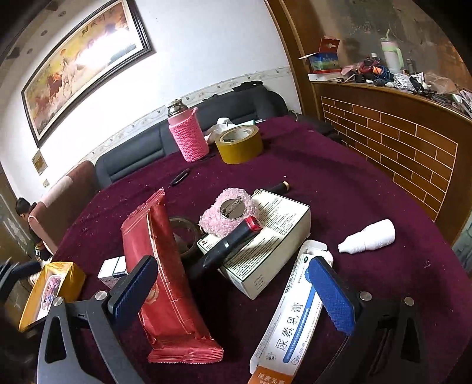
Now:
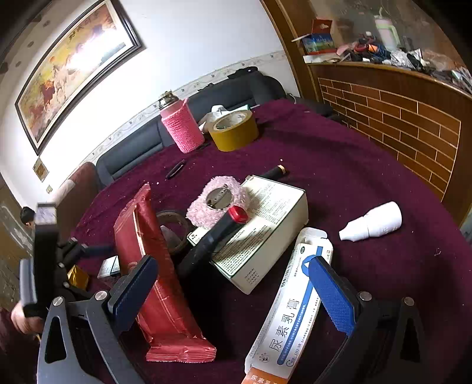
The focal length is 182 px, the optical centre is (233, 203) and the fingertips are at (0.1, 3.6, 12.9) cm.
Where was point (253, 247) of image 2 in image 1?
[263, 255]
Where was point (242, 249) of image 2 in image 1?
[252, 256]
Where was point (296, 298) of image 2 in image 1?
[300, 302]
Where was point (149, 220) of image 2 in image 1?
[163, 224]
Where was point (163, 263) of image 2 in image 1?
[175, 266]
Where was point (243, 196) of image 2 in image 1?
[255, 208]
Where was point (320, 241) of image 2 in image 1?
[321, 253]
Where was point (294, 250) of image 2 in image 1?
[297, 260]
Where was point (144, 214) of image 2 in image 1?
[157, 218]
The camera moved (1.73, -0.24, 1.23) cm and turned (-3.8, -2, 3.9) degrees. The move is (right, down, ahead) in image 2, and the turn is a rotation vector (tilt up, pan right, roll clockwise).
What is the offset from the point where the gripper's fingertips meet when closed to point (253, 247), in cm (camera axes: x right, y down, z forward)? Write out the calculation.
In image 1: (263, 255)
Lens distortion: small
With the camera's turn undone = (263, 255) rotated by (3.8, 2, -3.9) degrees = (272, 240)
Shift in x = 272 - 253 = 19 px
Pixels from centre = 272 - 233 = 39 px
Depth = (focal length * move right - pixels from centre * move ahead) / shift = (182 * 1.73 - 39 * 1.23) / 19 = (314.86 - 47.97) / 19 = 266.89 / 19 = 14.0 cm
Right of the camera = (x - centre x) * depth / focal length = (253 - 233) * 14.0 / 182 = 1.5 cm
Down from the camera = (y - centre y) * depth / focal length = (247 - 203) * 14.0 / 182 = 3.4 cm
Offset = (right, down, depth) - fingertips = (1.5, 3.4, 14.0) - (0.1, 3.6, 12.9) = (1.4, -0.2, 1.1) cm
Between the fingers? maybe
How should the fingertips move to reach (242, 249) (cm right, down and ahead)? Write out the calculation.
In image 1: (252, 256)
Lens distortion: small
With the camera's turn undone = (252, 256) rotated by (3.8, 2, -3.9) degrees = (261, 242)
Shift in x = 261 - 242 = 19 px
Pixels from centre = 261 - 233 = 28 px
Depth = (focal length * move right - pixels from centre * move ahead) / shift = (182 * 1.73 - 28 * 1.23) / 19 = (314.86 - 34.44) / 19 = 280.42 / 19 = 14.8 cm
Right of the camera = (x - centre x) * depth / focal length = (242 - 233) * 14.8 / 182 = 0.7 cm
Down from the camera = (y - centre y) * depth / focal length = (249 - 203) * 14.8 / 182 = 3.7 cm
Offset = (right, down, depth) - fingertips = (0.7, 3.7, 14.8) - (0.1, 3.6, 12.9) = (0.6, 0.1, 1.9) cm
Between the fingers? no
